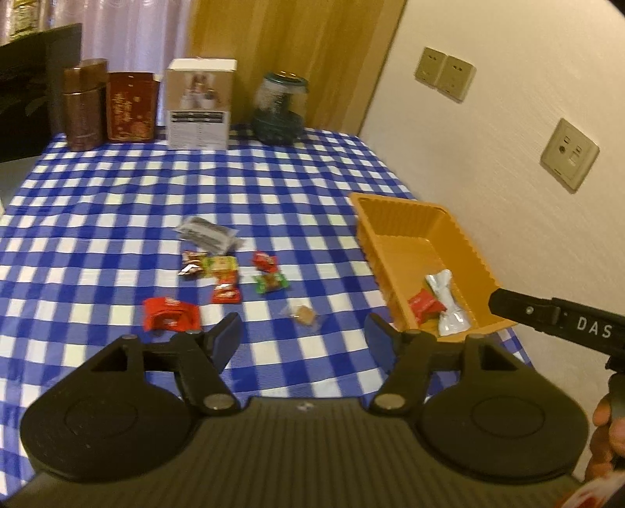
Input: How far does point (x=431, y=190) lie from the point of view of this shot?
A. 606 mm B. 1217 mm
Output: A
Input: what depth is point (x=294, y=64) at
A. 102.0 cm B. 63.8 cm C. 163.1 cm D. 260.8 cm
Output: B
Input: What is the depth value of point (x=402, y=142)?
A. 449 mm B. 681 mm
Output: B
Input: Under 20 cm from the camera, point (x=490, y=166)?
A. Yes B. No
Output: B
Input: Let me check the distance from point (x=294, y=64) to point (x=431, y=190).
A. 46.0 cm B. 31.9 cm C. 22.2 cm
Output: A
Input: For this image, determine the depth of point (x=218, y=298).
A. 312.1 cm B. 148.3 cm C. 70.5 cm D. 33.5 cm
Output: D
